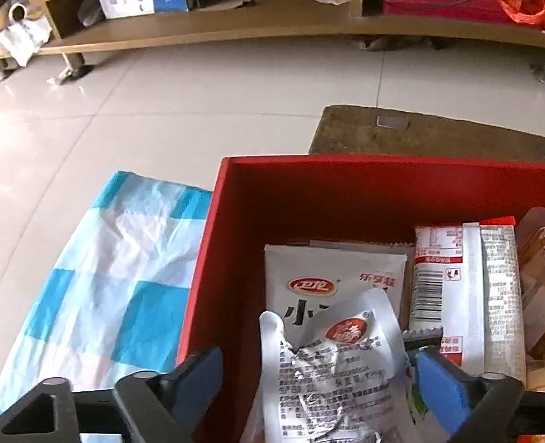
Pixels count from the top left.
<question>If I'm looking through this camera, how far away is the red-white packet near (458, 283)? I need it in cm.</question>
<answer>Depth: 19.7 cm.</answer>
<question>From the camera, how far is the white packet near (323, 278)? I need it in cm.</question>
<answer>Looks like 20.1 cm.</answer>
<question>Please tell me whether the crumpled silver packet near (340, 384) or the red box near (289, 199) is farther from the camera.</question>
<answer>The red box lies farther out.</answer>
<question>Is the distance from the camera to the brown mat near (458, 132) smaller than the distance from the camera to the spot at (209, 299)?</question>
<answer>Nope</answer>
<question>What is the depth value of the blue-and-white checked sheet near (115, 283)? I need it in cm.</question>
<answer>Its depth is about 26.4 cm.</answer>
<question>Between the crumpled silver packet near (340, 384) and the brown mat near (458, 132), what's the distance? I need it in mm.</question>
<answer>The distance is about 276 mm.</answer>
